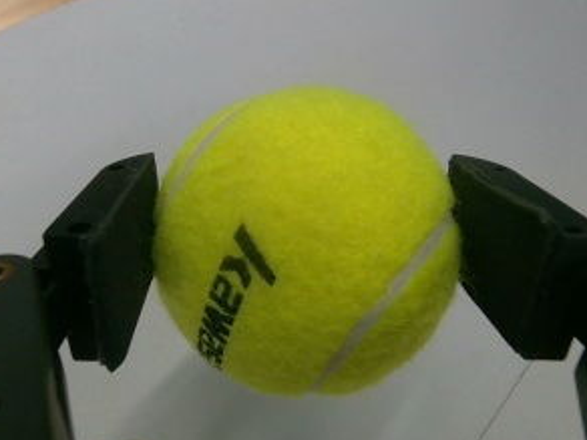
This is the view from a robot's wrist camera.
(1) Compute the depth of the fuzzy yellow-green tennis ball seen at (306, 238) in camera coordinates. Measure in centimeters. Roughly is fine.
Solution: 6 cm.
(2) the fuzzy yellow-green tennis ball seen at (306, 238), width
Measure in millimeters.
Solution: 53 mm.
